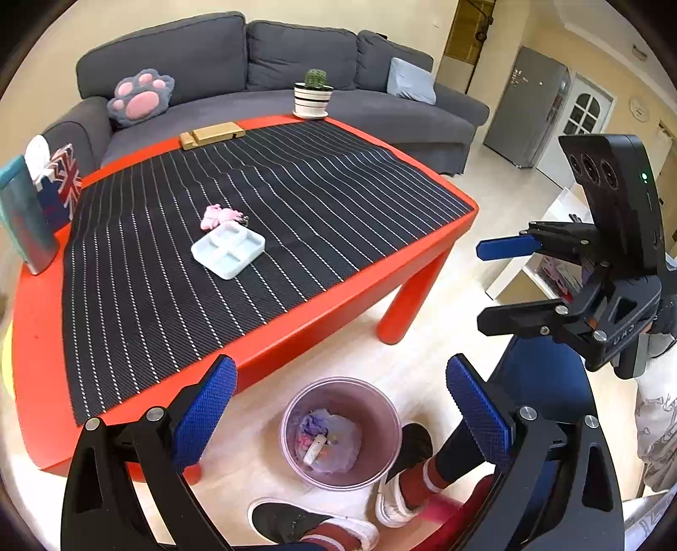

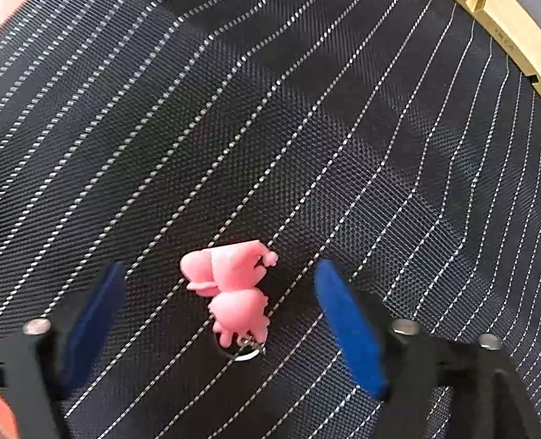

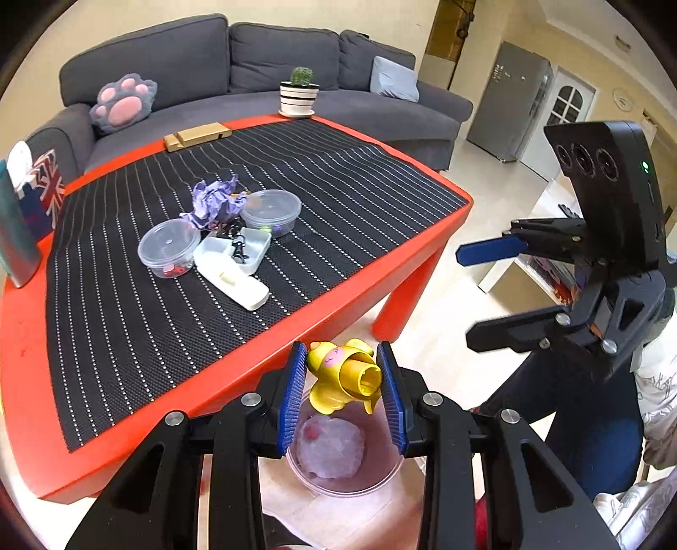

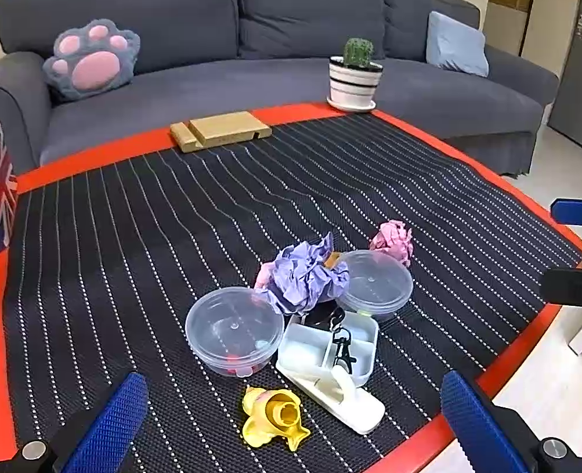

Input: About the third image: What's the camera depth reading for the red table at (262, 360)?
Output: About 16.5 cm from the camera.
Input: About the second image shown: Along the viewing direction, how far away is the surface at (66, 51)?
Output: Somewhere near 13.0 cm.
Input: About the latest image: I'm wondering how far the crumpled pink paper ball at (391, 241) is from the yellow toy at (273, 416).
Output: Around 16.7 cm, point to point.
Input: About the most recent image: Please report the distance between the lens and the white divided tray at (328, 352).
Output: The camera is 20.3 cm from the white divided tray at (328, 352).
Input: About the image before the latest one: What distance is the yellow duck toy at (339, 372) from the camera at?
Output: The camera is 9.8 cm from the yellow duck toy at (339, 372).
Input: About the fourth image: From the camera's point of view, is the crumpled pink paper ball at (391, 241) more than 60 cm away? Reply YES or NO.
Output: NO.
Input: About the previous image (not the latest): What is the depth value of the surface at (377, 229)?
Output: Roughly 27.9 cm from the viewpoint.
